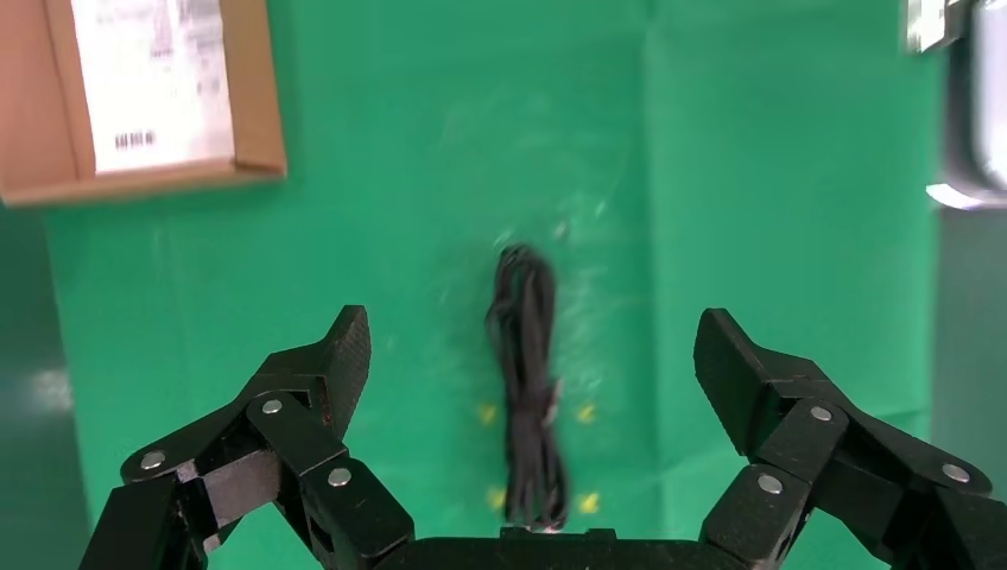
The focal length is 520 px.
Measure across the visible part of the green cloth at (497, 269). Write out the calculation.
Physical span: about 57.1 cm
Opposite edges: (55, 269), (932, 269)
Span in the image = 932 - 55 = 877 px
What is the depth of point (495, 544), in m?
0.071
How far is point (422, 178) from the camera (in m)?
0.319
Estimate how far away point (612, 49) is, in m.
0.293
